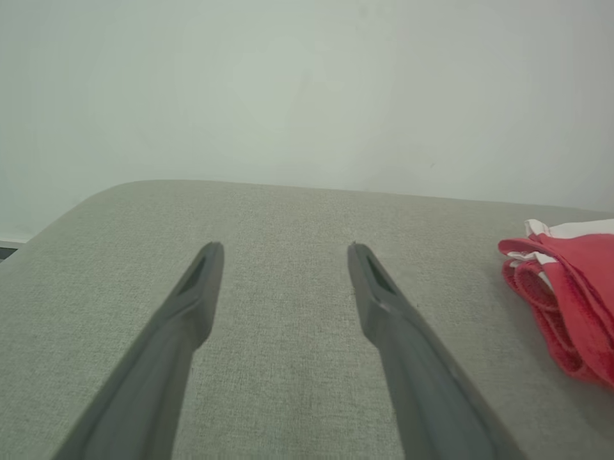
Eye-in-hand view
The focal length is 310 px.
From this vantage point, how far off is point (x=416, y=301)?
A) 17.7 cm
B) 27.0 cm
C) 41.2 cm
B)
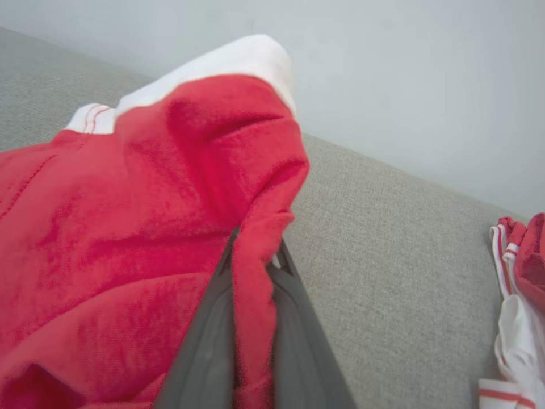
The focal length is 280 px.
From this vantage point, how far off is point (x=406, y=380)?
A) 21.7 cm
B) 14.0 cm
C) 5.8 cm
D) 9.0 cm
B)
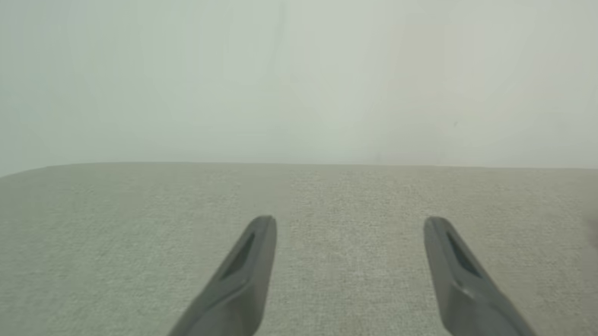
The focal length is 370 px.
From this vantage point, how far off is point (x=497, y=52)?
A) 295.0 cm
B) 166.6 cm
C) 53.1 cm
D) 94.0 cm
C)
